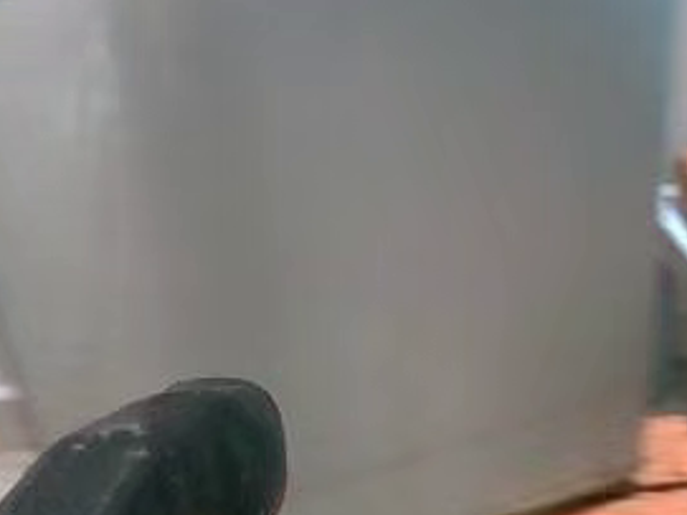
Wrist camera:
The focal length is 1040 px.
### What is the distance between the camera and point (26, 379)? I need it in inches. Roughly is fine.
Depth: 28 in.

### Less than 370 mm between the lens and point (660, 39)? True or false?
False

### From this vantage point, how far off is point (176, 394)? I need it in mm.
Looks like 93 mm.

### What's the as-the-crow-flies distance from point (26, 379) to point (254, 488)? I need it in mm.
It comes to 657 mm.

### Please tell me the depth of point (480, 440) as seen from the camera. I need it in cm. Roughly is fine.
It's roughly 81 cm from the lens.

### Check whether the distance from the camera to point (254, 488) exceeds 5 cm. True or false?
True

